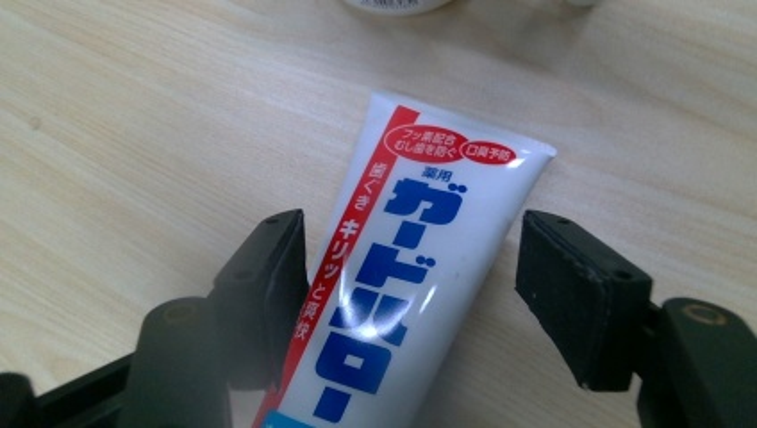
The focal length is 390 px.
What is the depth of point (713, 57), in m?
0.122
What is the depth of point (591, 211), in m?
0.124
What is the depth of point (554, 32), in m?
0.131
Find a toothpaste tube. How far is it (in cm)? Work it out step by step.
Pixel: (445, 172)
Edges: (320, 256), (466, 309)
Apparent size = sqrt((466 - 320)**2 + (309 - 256)**2) = 155 px
Real size ~ 4.4 cm
Depth = focal length * real size / apparent size = 390 * 4.4 / 155 = 11.1 cm
